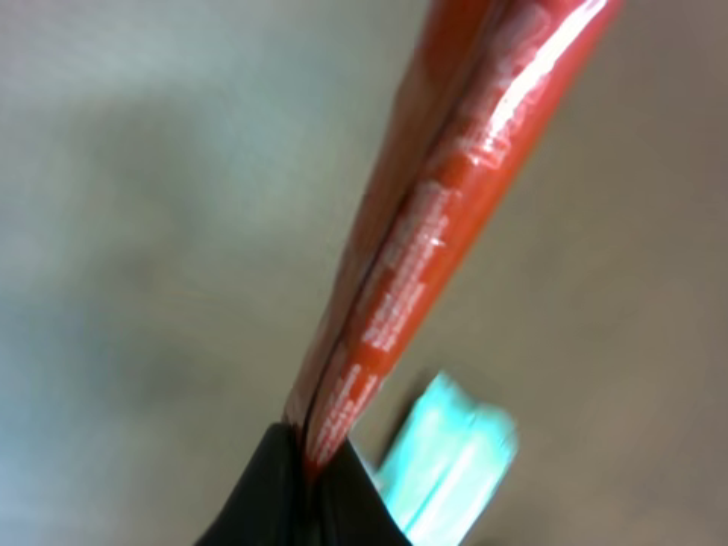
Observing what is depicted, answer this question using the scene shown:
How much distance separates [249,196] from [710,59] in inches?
12.02

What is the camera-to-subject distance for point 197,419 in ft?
0.850

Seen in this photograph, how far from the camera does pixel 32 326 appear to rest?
215mm

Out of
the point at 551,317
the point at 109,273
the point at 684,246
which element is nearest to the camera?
the point at 109,273

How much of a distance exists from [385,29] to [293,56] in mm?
50

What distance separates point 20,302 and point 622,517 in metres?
0.470

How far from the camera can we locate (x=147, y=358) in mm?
240

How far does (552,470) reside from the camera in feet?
1.246

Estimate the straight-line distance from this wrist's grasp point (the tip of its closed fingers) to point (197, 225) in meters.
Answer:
0.166

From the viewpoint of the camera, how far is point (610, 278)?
35.0 centimetres

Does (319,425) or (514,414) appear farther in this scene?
(514,414)

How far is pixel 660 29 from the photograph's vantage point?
31.1 cm

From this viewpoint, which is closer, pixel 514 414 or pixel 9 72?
pixel 9 72

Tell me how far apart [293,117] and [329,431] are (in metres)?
0.195

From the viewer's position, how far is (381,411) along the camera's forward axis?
1.001 ft

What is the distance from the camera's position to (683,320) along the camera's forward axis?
1.279 ft

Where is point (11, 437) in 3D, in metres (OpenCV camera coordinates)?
(-0.173, 0.081, 0.223)

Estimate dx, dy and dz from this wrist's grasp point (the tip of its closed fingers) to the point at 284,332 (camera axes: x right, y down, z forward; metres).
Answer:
(-0.034, -0.002, 0.171)

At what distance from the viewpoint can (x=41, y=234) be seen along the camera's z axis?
207 mm

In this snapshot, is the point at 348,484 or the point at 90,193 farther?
the point at 90,193

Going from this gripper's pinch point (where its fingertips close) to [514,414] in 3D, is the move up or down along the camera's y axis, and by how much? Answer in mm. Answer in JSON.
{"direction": "down", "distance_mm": 63}

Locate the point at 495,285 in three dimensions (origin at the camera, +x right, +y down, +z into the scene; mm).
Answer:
(80, 8, 313)

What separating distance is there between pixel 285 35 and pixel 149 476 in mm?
239

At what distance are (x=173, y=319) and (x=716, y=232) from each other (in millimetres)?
378

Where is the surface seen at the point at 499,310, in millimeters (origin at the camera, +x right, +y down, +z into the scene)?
(84, 23, 320)

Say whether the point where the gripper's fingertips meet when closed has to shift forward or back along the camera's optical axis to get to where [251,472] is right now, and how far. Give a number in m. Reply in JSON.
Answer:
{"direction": "back", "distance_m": 0.023}

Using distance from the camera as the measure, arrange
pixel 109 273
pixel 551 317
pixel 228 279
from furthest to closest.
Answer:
pixel 551 317 → pixel 228 279 → pixel 109 273
